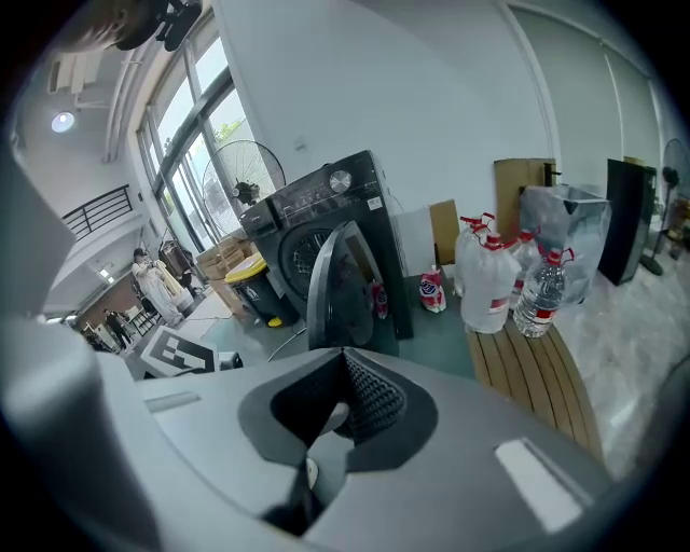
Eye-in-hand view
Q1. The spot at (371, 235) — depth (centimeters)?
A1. approximately 53.5 cm

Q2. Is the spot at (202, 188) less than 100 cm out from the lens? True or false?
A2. false

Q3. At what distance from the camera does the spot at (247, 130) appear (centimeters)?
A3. approximately 136.4 cm

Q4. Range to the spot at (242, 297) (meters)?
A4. approximately 1.131 m

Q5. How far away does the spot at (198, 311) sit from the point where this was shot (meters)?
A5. approximately 2.240 m

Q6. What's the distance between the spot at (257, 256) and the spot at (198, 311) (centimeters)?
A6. approximately 228.2 cm

